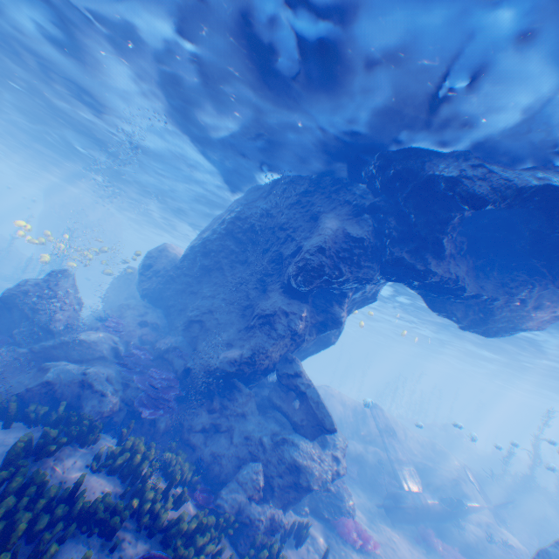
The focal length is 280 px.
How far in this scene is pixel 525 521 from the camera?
770 inches

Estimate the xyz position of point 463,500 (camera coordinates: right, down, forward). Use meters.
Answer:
(11.11, 13.33, 16.89)

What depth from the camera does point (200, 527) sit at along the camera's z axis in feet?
22.6

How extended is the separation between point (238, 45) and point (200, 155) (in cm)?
723

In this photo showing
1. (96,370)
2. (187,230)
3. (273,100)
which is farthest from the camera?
(187,230)

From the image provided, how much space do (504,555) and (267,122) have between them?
2304 centimetres

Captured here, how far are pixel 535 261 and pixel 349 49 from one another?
25.8 feet

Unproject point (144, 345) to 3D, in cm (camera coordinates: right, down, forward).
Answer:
(-624, 305, 1293)

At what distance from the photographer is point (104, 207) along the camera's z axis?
40.8 m

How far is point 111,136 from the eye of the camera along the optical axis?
1600 centimetres

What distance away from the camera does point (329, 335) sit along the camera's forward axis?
1454 centimetres

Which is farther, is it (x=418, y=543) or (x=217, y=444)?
(x=418, y=543)

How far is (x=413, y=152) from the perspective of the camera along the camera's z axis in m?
8.23

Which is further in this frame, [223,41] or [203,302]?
[203,302]

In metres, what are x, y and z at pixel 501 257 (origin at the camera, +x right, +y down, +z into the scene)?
(7.50, -0.75, 9.43)

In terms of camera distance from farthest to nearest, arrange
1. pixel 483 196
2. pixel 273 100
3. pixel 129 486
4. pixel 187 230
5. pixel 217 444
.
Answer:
pixel 187 230 > pixel 217 444 > pixel 273 100 > pixel 483 196 > pixel 129 486

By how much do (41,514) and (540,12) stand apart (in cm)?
1189

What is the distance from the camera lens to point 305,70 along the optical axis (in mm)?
7223

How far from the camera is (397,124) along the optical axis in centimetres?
766

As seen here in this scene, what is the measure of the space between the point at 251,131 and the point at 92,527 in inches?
467

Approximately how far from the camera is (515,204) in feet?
23.4

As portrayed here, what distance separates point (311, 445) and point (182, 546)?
17.4 ft

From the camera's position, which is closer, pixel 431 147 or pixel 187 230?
pixel 431 147
